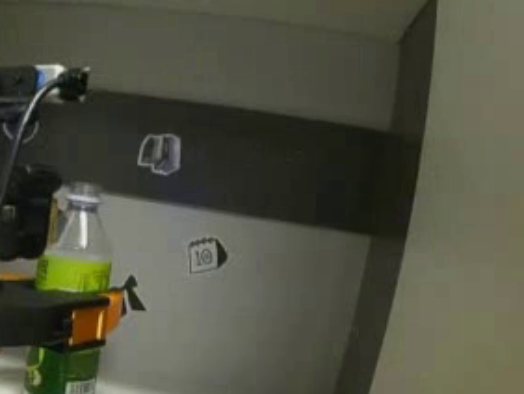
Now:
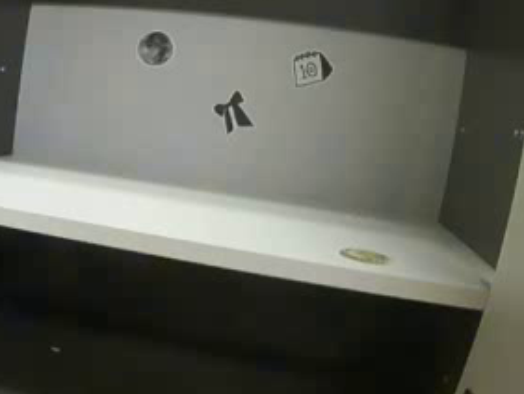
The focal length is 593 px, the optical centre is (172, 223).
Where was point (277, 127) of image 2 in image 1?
[169, 315]
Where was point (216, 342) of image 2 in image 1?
out of view
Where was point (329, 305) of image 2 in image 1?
out of view
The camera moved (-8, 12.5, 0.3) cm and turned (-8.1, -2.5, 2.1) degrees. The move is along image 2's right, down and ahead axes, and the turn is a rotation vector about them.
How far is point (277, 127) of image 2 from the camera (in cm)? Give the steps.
Same point in image 1: (169, 315)
Lens distortion: too large to triangulate
Depth ≈ 56.7 cm
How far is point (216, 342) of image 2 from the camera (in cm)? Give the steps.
Same point in image 1: out of view, so can't triangulate
Depth ≈ 65.6 cm
